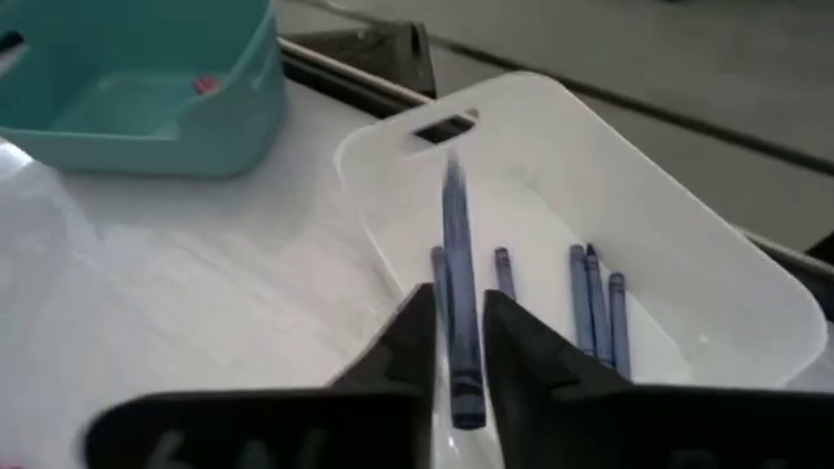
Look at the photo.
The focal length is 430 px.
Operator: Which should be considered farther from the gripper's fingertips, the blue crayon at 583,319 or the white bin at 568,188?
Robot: white bin
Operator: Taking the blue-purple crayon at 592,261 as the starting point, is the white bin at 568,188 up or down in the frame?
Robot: up
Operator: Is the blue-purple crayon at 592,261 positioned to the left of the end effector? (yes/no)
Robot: no
